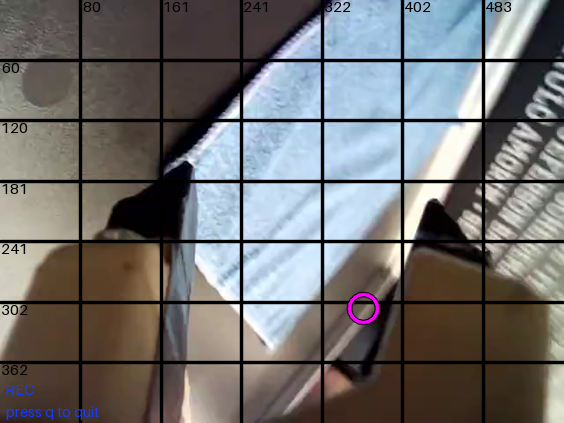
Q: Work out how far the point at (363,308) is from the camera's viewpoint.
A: Estimated at 77.7 cm.
